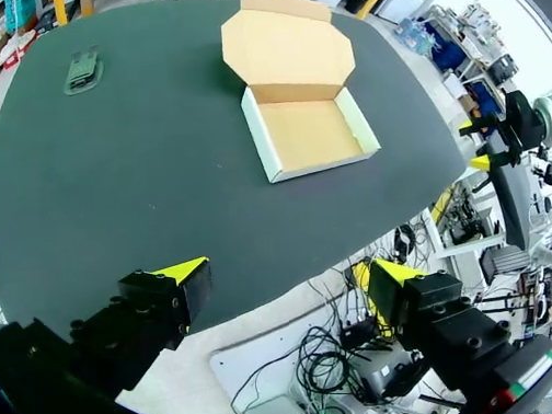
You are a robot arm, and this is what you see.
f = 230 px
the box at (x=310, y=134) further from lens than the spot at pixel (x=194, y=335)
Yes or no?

no

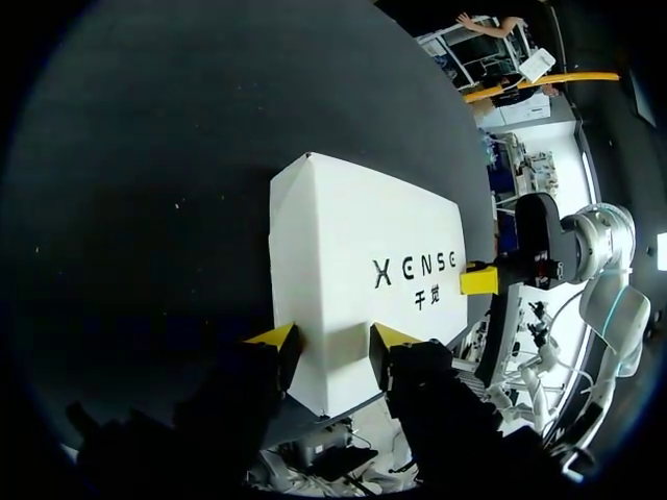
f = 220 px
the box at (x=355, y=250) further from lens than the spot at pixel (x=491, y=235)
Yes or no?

no

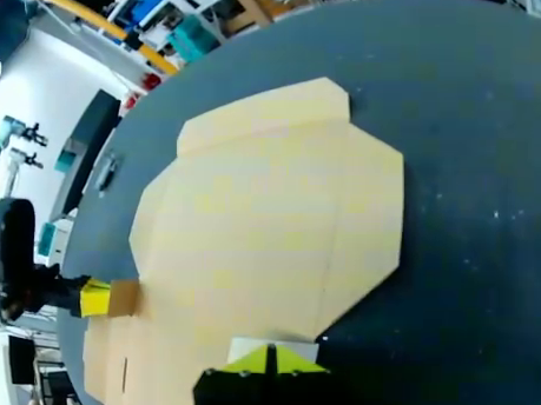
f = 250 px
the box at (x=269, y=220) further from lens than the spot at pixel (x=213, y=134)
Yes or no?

no

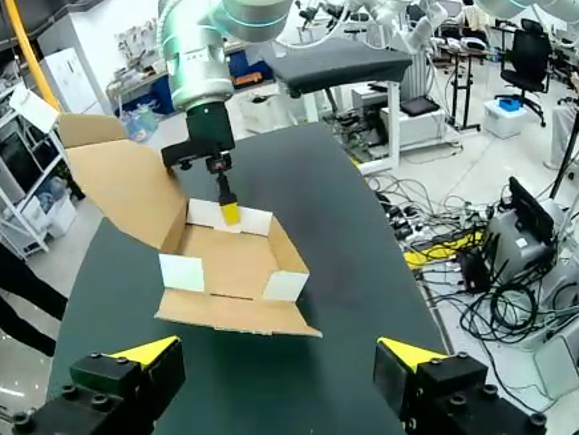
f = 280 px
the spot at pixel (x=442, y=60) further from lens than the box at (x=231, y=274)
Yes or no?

yes

